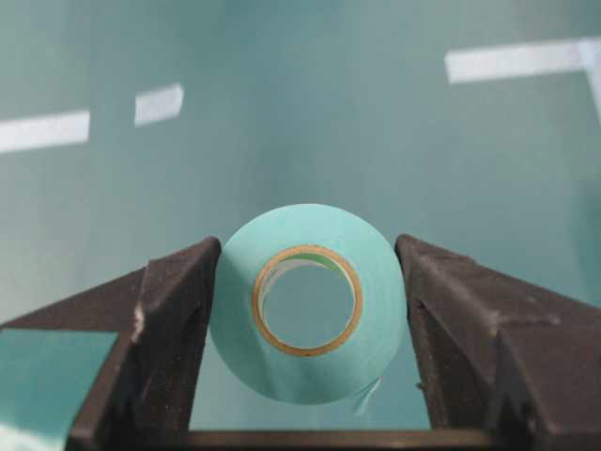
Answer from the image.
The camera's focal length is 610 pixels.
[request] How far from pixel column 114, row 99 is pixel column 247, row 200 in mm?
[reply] around 100 mm
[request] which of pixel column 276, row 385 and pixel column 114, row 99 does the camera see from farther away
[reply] pixel column 114, row 99
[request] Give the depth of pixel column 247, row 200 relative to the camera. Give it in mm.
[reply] around 300 mm
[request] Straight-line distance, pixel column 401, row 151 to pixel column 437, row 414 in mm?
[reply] around 194 mm
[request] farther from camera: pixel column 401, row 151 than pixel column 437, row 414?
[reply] yes
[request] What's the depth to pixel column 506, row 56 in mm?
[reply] around 317 mm
